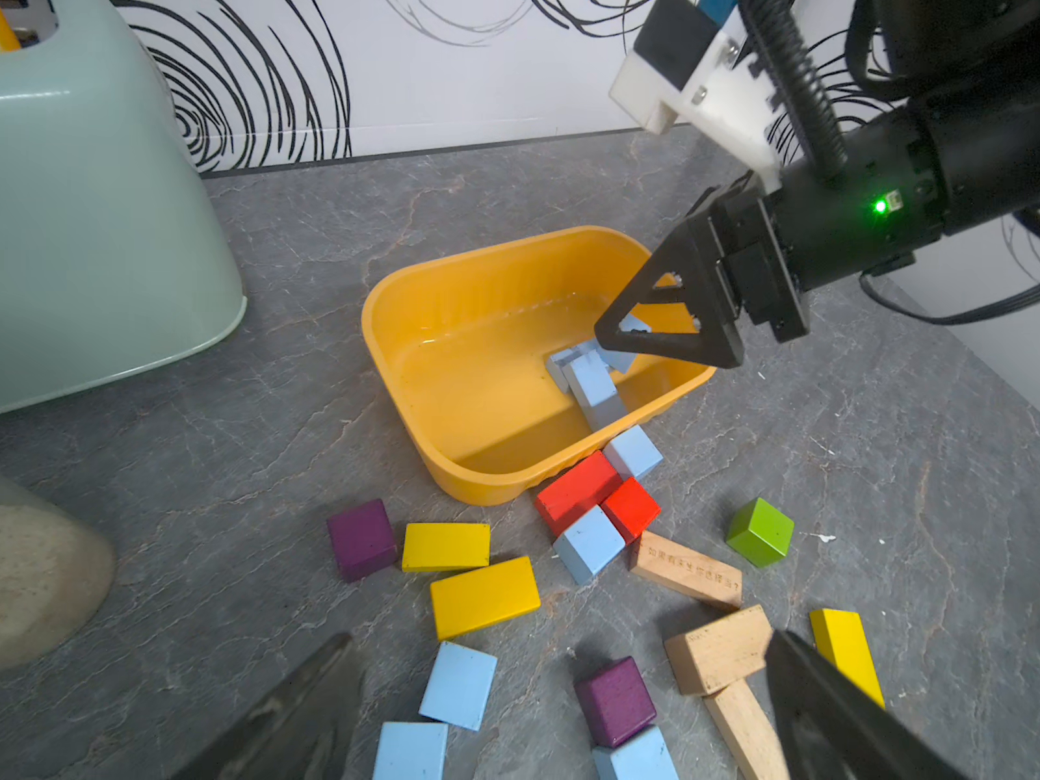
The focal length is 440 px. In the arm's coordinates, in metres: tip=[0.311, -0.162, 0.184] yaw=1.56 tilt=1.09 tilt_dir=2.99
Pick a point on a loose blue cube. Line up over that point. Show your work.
Loose blue cube: pixel (459, 686)
Going straight down, the gripper lands at: (482, 683)
Error right in the picture ≈ -0.011 m
Error up in the picture ≈ -0.002 m
Picture right, in the arm's axes = (cos(yaw), sin(yaw)) = (cos(1.56), sin(1.56)) = (0.011, 1.000)
Picture up, in the arm's axes = (-sin(yaw), cos(yaw)) = (-1.000, 0.011)
Move = error right × picture right + error up × picture up = -0.011 × (0.011, 1.000) + (-0.002) × (-1.000, 0.011) = (0.002, -0.011) m
Target = tip + move = (0.311, -0.162) + (0.002, -0.011) = (0.313, -0.173) m
Distance to move = √(0.002² + (-0.011)²) = 0.011 m
Lined up already (within 0.02 m)? 0.011 < 0.02, so yes
